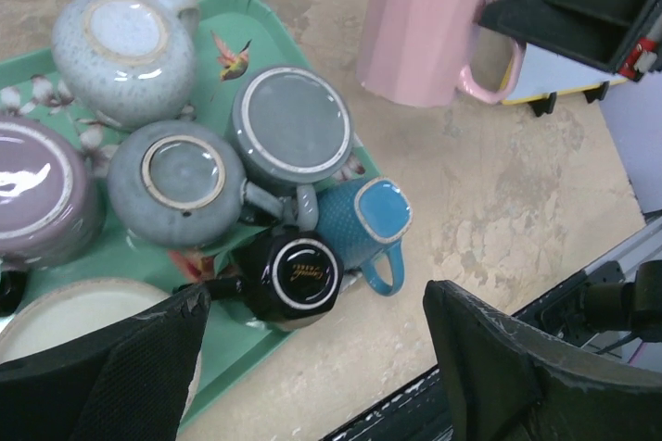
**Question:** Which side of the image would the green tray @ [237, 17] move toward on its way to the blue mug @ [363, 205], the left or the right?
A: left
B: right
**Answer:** B

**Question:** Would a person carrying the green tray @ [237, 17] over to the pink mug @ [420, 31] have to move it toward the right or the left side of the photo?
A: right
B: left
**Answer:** A

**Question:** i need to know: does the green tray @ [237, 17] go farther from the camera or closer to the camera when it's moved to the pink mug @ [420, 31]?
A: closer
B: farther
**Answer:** A

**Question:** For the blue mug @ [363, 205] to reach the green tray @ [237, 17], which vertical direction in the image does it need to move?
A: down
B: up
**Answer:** B

